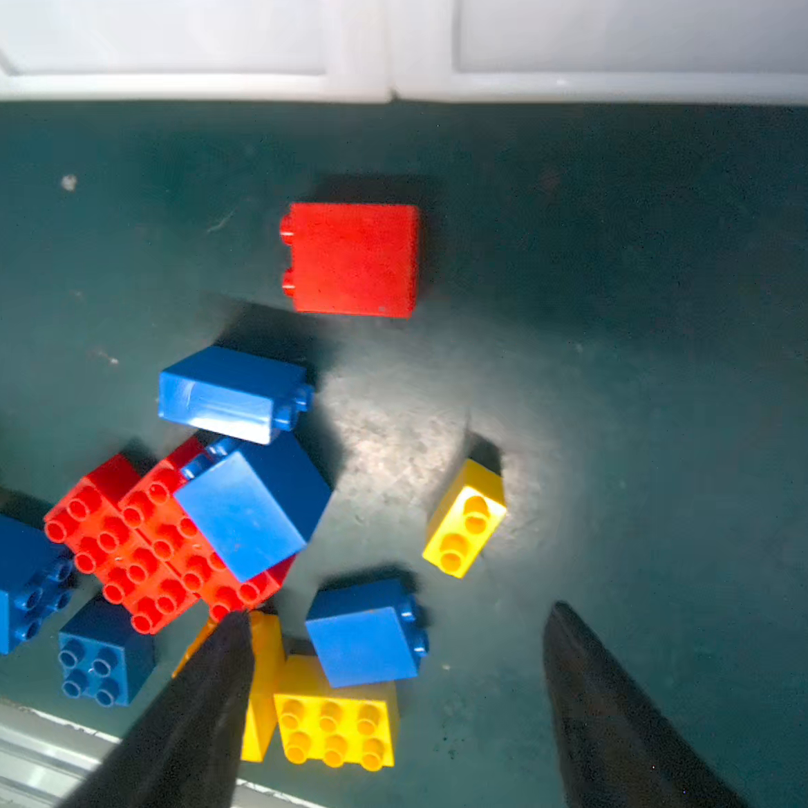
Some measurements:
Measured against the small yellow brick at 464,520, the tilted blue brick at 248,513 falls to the left in the image.
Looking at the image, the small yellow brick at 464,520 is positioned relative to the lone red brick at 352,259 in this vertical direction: down.
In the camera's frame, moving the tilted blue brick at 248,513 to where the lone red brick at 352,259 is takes 4cm to the right, 8cm up and 1cm back.
